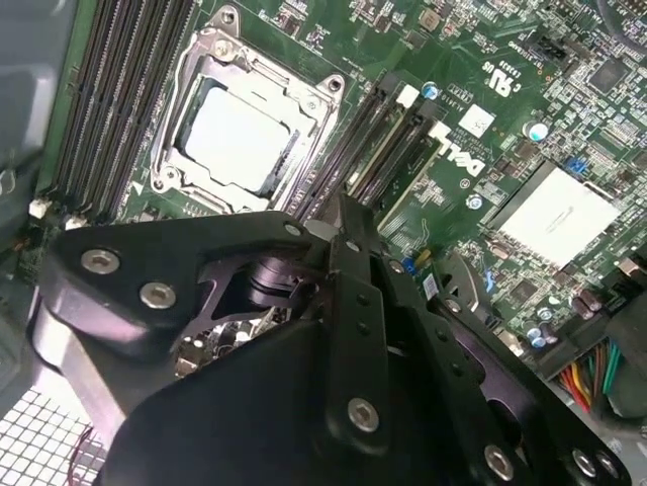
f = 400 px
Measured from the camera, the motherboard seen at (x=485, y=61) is 179 millimeters away.
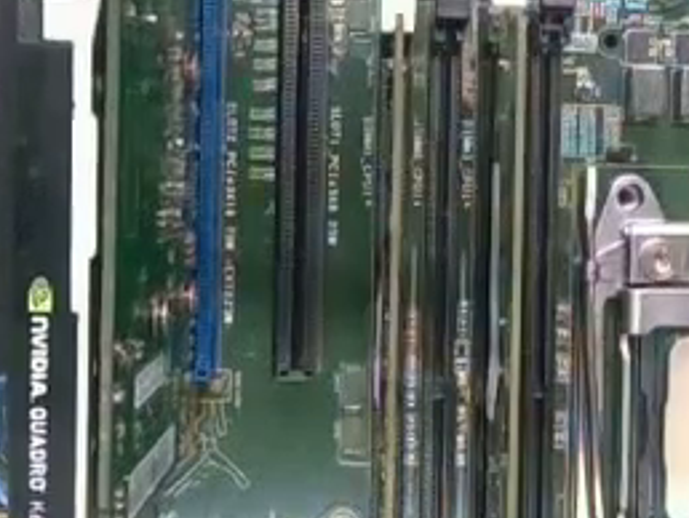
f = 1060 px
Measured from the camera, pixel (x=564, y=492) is 218 millimeters away.
